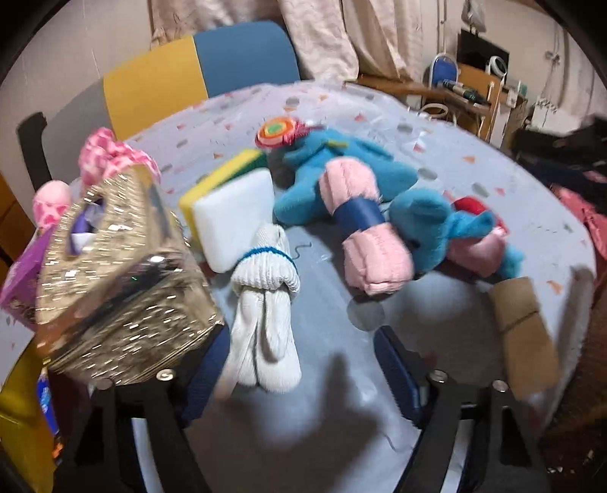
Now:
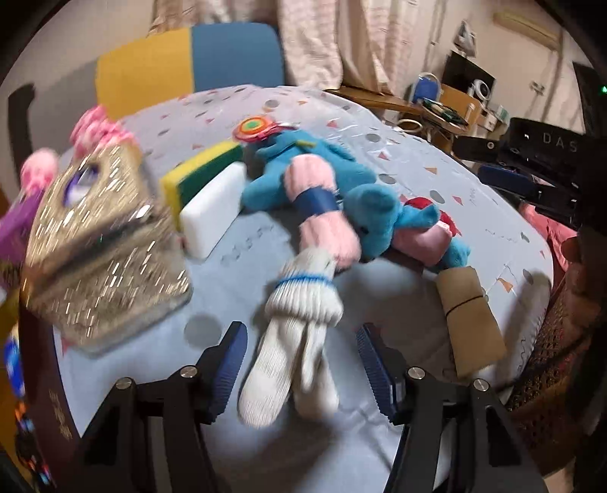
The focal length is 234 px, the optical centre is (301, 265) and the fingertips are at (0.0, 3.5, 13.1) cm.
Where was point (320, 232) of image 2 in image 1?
[367, 251]
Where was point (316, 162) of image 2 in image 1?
[353, 167]
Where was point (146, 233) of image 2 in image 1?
[165, 281]
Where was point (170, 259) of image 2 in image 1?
[196, 303]
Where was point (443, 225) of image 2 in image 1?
[497, 231]
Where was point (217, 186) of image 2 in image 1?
[243, 198]
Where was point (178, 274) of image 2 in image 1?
[209, 317]
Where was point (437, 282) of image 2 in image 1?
[492, 294]
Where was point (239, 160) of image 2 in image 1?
[263, 166]
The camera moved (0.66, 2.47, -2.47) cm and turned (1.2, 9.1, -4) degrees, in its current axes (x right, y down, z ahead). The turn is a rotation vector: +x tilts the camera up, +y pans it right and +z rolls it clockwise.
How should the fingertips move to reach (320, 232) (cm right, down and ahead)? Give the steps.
Match in image 1: (367, 251)
Lens distortion: small
Without the rotation = (367, 251) rotated by (-1.2, -9.1, 4) degrees = (329, 259)
Shift in y = 259 − 232 = 27 px
Pixels from centre = 259 − 265 = -6 px
Depth = (focal length × move down − pixels from centre × move ahead) / shift = (234 × 2.47 − (-6) × (-2.47)) / 27 = (577.98 − 14.82) / 27 = 563.16 / 27 = 20.9 cm
Right of the camera = (x − centre x) × depth / focal length = (320 − 301) × 20.9 / 234 = 1.7 cm
Down from the camera = (y − centre y) × depth / focal length = (232 − 265) × 20.9 / 234 = -2.9 cm
From the fingertips = (right, down, depth) − fingertips = (1.7, -2.9, 20.9) − (0.0, 3.5, 13.1) = (1.7, -6.4, 7.8) cm
Between the fingers? no
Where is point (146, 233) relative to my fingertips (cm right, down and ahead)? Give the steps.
Match in image 1: (165, 281)
Lens distortion: too large to triangulate
Estimated depth ≈ 11.3 cm
Right of the camera ≈ -9.0 cm
Down from the camera ≈ -1.8 cm
From the fingertips = (right, down, depth) − fingertips = (-9.0, -1.8, 11.3) − (0.0, 3.5, 13.1) = (-9.0, -5.3, -1.8) cm
Between the fingers? no
